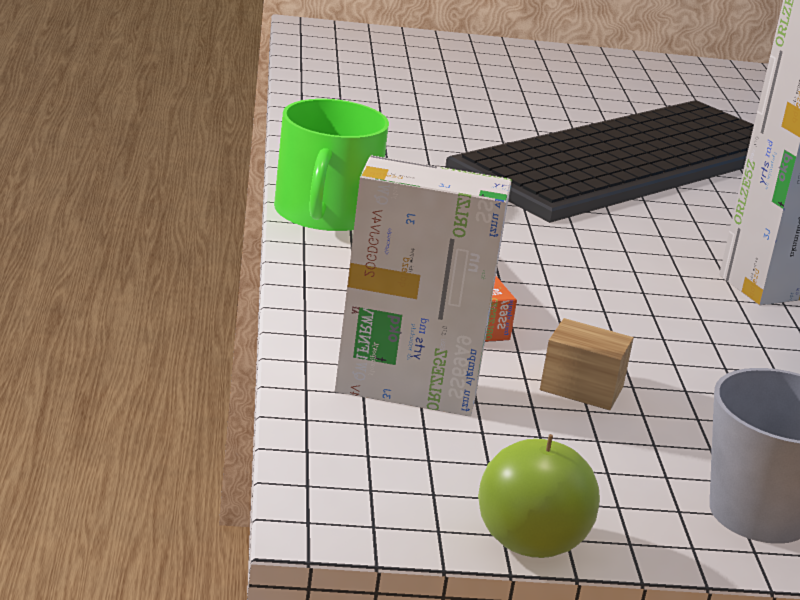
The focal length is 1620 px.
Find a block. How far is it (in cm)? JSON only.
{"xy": [586, 363], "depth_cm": 108.4}
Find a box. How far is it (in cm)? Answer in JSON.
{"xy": [420, 284], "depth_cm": 102.6}
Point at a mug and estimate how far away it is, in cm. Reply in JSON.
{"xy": [325, 160], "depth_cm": 124.8}
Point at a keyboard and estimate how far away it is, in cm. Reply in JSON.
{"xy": [614, 159], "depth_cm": 147.4}
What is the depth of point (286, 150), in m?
1.29
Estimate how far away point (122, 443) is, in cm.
225.3
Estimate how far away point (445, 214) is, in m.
1.00
